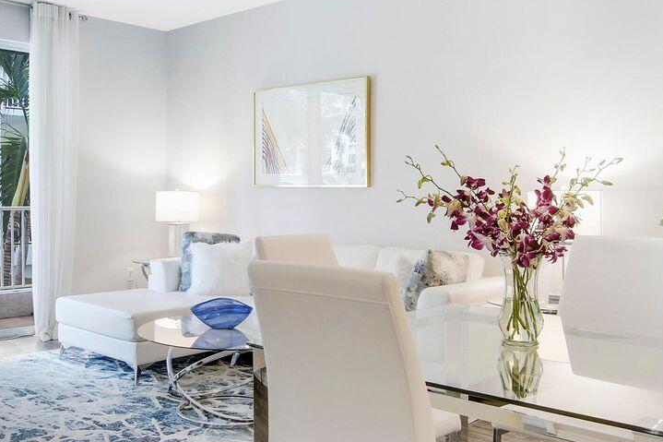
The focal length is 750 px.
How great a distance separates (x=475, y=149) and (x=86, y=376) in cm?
277

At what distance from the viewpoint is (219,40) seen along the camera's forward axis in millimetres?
6194

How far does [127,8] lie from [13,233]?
2.17 metres

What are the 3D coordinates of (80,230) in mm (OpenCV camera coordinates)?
(-2075, 77, 5968)

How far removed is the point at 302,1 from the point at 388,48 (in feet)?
2.97

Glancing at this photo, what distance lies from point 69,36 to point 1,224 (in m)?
1.73

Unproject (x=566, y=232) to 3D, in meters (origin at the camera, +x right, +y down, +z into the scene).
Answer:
(0.63, 0.03, 2.11)

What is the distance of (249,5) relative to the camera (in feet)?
19.2

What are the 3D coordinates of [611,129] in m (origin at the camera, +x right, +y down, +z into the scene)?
(1.47, -0.48, 4.19)

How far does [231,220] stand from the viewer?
6.14m

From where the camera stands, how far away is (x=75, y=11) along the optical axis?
581 centimetres

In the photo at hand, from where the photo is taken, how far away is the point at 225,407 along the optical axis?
12.7ft

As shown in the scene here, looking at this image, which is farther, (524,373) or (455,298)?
(455,298)

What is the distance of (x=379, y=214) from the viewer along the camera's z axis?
5.21m

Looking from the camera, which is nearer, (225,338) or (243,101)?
(225,338)

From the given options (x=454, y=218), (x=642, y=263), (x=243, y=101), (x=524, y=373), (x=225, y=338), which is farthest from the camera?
(x=243, y=101)

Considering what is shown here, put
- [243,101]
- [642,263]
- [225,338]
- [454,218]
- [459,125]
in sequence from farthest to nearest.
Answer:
[243,101], [459,125], [225,338], [642,263], [454,218]

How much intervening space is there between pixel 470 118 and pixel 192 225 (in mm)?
2784

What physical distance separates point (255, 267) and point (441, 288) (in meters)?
2.58

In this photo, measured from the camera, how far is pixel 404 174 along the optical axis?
201 inches

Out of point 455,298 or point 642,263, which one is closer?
point 642,263

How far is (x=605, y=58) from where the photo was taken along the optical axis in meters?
4.21

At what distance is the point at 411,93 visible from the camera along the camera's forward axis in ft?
16.5
